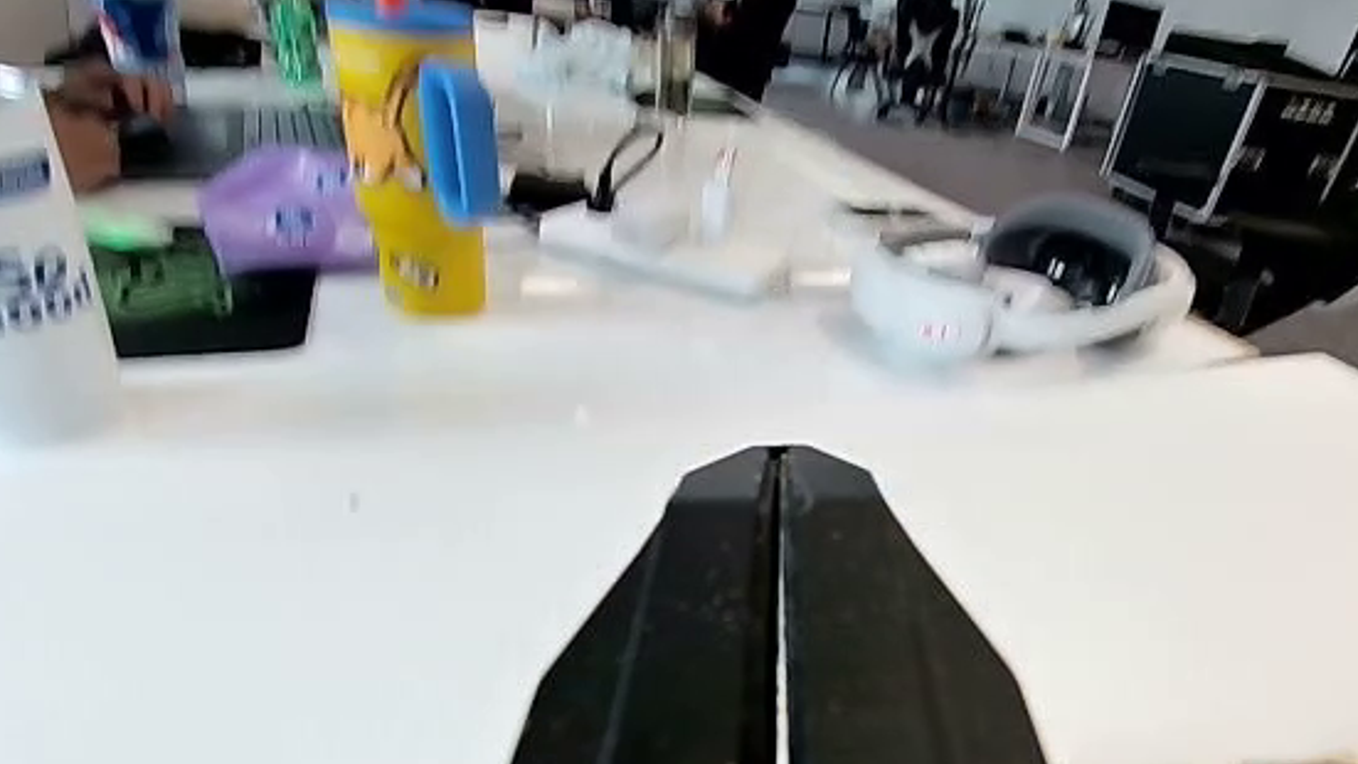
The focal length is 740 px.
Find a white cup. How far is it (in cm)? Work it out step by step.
Position in the image: (40, 341)
Opposite edges: (41, 104), (41, 442)
Span in pixels = 442 - 104 = 338 px
True span ≈ 15.4 cm
Distance = focal length * true span / span in pixels = 740 * 15.4 / 338 = 33.7 cm
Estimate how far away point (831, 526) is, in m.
0.075
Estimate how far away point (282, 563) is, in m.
0.315
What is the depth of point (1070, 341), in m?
0.548
